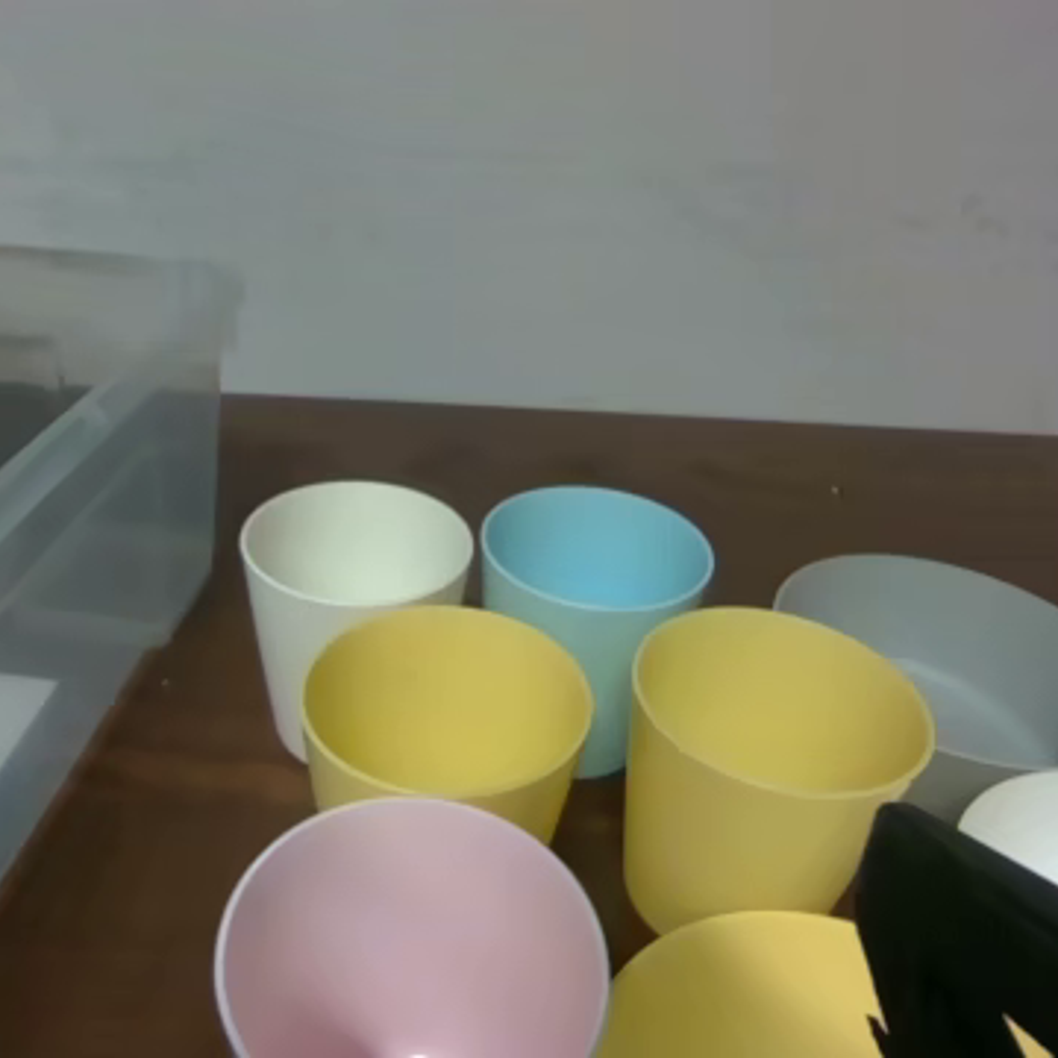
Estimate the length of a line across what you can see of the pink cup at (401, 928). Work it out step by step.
Physical span ≈ 7.4 cm
Edges: (221, 928), (598, 928)
Span in the image = 598 − 221 = 377 px
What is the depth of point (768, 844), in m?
0.232
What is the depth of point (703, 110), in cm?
51.3
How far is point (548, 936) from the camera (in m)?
0.202
